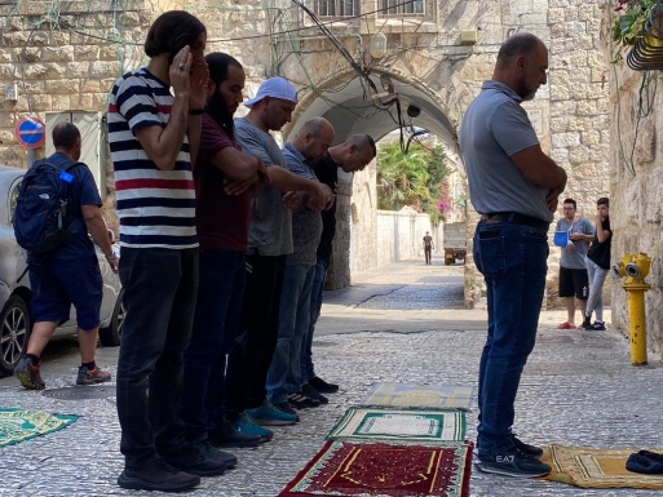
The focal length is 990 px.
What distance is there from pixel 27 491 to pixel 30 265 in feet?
9.81

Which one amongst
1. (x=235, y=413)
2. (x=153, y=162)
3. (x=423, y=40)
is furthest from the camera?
(x=423, y=40)

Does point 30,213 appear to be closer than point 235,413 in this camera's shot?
No

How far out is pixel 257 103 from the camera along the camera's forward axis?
5127 mm

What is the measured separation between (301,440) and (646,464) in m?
1.62

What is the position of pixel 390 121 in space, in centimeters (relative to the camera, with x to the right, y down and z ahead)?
(136, -290, 2258)

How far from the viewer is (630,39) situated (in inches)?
283

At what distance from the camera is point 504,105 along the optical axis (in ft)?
13.4

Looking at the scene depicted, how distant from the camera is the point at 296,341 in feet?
18.5

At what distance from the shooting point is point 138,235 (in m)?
3.73

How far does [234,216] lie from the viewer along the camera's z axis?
14.1 feet

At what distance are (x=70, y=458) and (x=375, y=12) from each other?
41.5ft

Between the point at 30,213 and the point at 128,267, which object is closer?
the point at 128,267

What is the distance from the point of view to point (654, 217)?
8.01m

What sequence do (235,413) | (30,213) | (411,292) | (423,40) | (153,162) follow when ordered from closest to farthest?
(153,162), (235,413), (30,213), (423,40), (411,292)

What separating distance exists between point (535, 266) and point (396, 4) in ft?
40.9

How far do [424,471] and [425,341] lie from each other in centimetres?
600

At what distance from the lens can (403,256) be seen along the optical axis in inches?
1789

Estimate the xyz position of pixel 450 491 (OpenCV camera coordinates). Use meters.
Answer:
(0.44, 0.91, 3.70)

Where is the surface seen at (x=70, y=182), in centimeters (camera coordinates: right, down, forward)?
(-170, -43, 653)

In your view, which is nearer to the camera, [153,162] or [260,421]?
[153,162]

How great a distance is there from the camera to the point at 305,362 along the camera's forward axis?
6.14 m

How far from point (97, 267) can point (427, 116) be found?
579 inches
